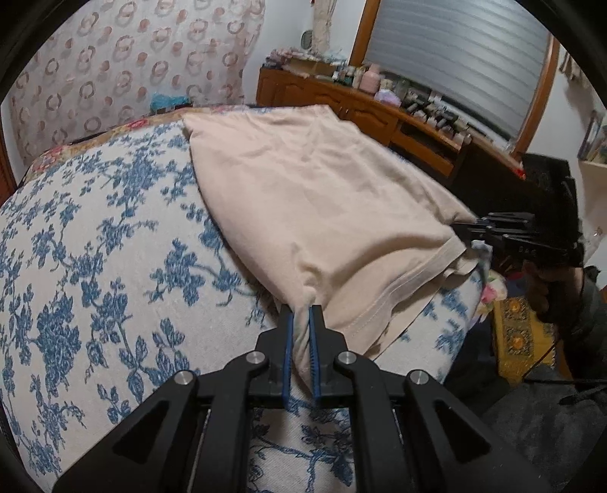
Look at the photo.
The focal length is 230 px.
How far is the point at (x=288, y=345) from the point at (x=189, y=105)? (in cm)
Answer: Roughly 196.9 cm
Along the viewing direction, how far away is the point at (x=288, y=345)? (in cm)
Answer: Roughly 8.7 cm
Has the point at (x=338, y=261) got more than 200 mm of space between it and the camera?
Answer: No
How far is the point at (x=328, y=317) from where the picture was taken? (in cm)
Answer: Roughly 13.1 cm
